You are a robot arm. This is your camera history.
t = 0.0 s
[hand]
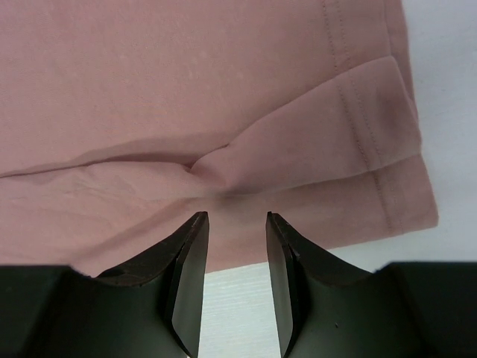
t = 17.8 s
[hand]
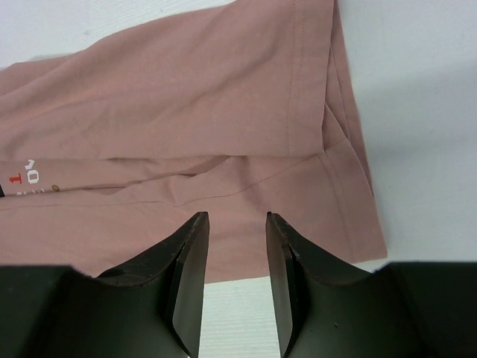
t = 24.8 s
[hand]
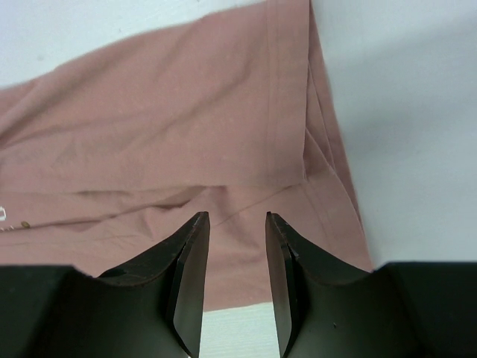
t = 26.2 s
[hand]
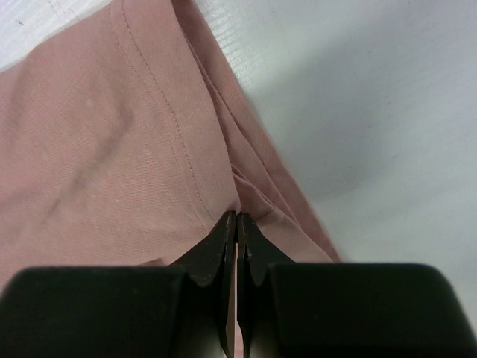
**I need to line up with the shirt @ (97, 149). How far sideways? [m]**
Taken left-right from the claw, the shirt @ (97, 149) is located 0.069 m to the left.

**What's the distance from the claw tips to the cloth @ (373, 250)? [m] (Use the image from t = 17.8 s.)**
The gap between the jaw tips and the cloth @ (373, 250) is about 0.145 m.

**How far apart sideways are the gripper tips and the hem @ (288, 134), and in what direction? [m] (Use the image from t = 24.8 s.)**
The lateral move that lines the hand up with the hem @ (288, 134) is 0.036 m to the right.

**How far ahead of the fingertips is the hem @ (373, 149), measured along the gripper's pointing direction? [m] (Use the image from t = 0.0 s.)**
The gripper's remaining advance to be level with the hem @ (373, 149) is 0.032 m.

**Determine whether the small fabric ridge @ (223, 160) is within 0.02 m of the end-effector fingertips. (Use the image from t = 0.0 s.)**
no

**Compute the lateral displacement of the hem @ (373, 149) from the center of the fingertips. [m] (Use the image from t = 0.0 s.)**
The lateral move that lines the hand up with the hem @ (373, 149) is 0.073 m to the right.

